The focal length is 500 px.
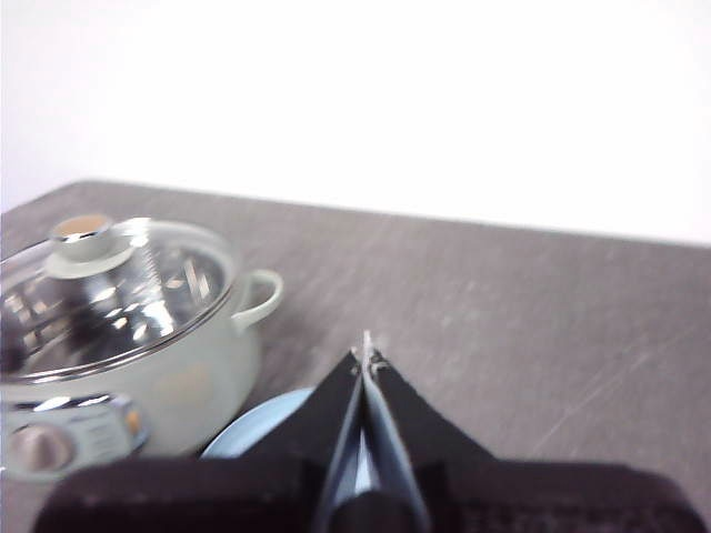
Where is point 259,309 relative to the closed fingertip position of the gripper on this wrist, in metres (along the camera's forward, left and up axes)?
(0.294, 0.090, -0.012)

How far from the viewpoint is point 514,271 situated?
2.272ft

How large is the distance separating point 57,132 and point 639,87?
1.048 metres

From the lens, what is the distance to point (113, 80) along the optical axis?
91.5cm

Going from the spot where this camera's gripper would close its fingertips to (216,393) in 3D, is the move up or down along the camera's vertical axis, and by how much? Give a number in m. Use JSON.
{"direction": "down", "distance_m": 0.082}

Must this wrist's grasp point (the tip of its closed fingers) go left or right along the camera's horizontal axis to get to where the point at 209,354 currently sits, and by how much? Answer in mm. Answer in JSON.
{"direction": "left", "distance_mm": 125}

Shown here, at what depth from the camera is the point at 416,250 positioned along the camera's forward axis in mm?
758

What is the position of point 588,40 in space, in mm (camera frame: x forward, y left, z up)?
(646, -287, 288)

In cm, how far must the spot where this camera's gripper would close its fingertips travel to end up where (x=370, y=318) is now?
48.4

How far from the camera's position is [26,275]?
482 mm

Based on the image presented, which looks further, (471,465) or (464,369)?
(464,369)

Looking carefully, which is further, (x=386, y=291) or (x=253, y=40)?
(x=253, y=40)

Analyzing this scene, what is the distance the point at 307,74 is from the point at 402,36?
0.166 m

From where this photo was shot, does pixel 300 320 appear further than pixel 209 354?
Yes

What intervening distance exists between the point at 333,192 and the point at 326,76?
0.647 feet

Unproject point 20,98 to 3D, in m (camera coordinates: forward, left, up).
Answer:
(1.006, 0.690, 0.335)

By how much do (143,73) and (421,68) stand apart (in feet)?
1.640

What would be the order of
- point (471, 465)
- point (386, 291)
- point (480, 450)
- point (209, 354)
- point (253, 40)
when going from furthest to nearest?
point (253, 40) > point (386, 291) > point (209, 354) > point (480, 450) > point (471, 465)

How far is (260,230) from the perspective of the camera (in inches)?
32.83

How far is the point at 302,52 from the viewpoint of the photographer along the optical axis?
0.780 m

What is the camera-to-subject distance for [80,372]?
1.134 ft

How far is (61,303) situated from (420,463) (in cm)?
52.6

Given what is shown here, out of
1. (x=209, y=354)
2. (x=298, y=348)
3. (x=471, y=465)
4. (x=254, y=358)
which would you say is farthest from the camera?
(x=298, y=348)

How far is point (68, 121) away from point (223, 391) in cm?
83.5

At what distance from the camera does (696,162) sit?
26.68 inches

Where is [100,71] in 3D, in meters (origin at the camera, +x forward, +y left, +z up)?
(0.914, 0.479, 0.352)

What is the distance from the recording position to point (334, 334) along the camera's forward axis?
1.937ft
